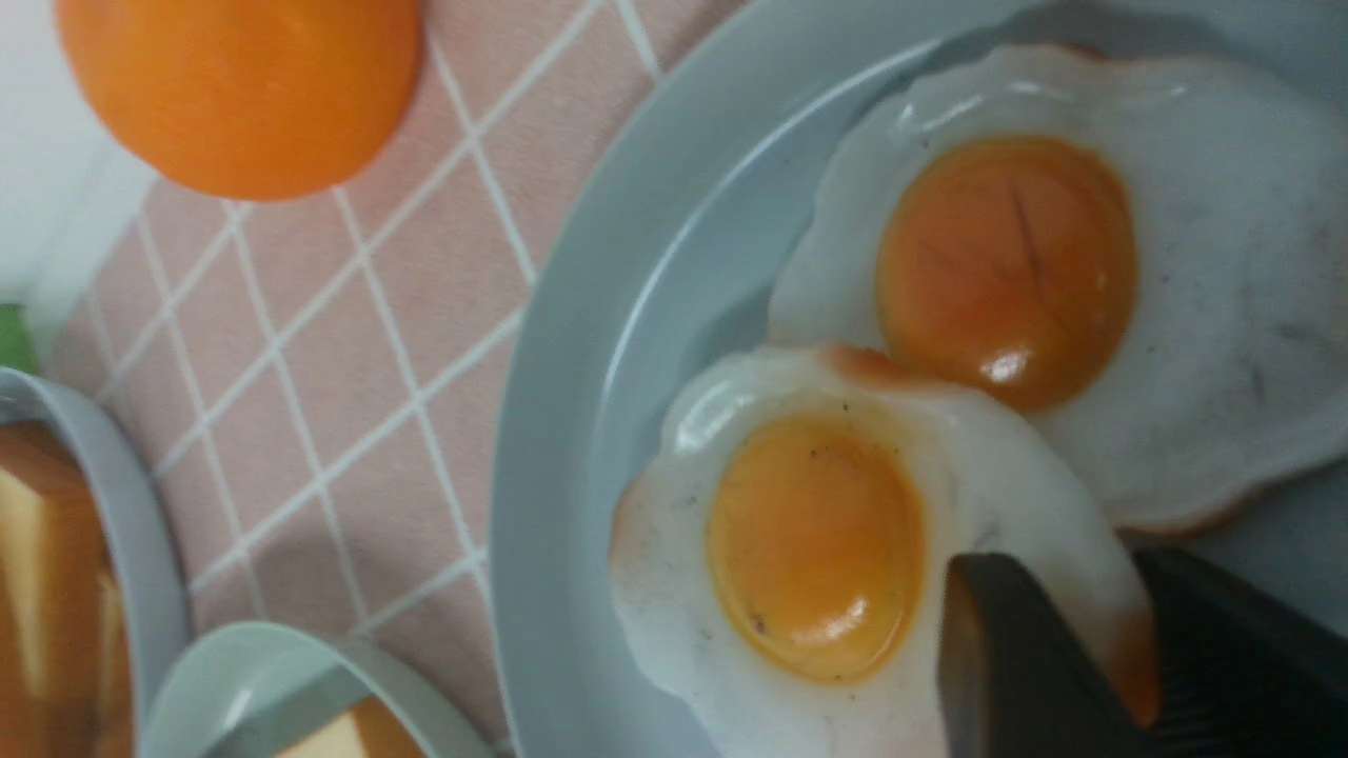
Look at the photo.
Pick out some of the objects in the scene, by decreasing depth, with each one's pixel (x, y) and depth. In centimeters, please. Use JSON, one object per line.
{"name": "bread piece", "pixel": [115, 689], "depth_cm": 30.3}
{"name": "gray plate", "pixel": [142, 557], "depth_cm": 28.5}
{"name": "bread piece", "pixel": [52, 546], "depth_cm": 28.2}
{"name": "light green bowl", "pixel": [244, 690], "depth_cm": 26.9}
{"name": "orange fruit", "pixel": [241, 99], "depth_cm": 18.9}
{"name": "gray plate", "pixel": [666, 265], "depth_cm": 16.7}

